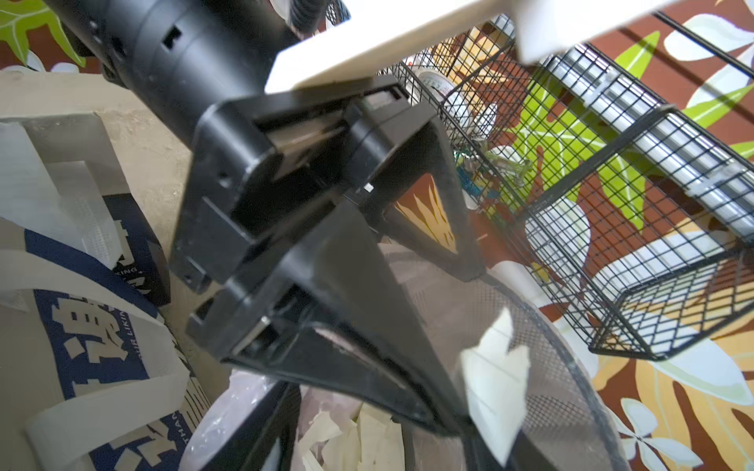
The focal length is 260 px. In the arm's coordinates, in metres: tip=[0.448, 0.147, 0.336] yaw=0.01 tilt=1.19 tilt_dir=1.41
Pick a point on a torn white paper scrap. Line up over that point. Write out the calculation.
Torn white paper scrap: pixel (495, 391)
Spot straight below the gripper: (377, 385)
Error right in the picture ≈ 0.022 m
Error up in the picture ≈ -0.006 m
Picture right, in the arm's axes = (cos(yaw), sin(yaw)) = (cos(0.01), sin(0.01)) = (1.000, 0.010)
Picture up, in the arm's axes = (-sin(yaw), cos(yaw)) = (-0.010, 1.000)
Move = error right × picture right + error up × picture up = 0.022 × (1.000, 0.010) + (-0.006) × (-0.010, 1.000) = (0.022, -0.006) m
Target = tip + move = (0.448, 0.147) + (0.022, -0.006) = (0.470, 0.141) m
Length of the move = √(0.022² + (-0.006)²) = 0.023 m
Lined up to begin with (within 0.02 m)? 0.023 ≥ 0.02, so no
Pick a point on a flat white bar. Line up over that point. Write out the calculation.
Flat white bar: pixel (408, 36)
Spot straight below the gripper: (377, 385)
Error right in the picture ≈ -0.026 m (measured parallel to the ground, though from here the point appears right of the landing spot)
Error up in the picture ≈ 0.050 m
Picture right, in the arm's axes = (cos(yaw), sin(yaw)) = (cos(0.01), sin(0.01)) = (1.000, 0.010)
Picture up, in the arm's axes = (-sin(yaw), cos(yaw)) = (-0.010, 1.000)
Move = error right × picture right + error up × picture up = -0.026 × (1.000, 0.010) + 0.050 × (-0.010, 1.000) = (-0.026, 0.050) m
Target = tip + move = (0.448, 0.147) + (-0.026, 0.050) = (0.422, 0.197) m
Length of the move = √((-0.026)² + 0.050²) = 0.056 m
Lined up to begin with (within 0.02 m)? 0.056 ≥ 0.02, so no
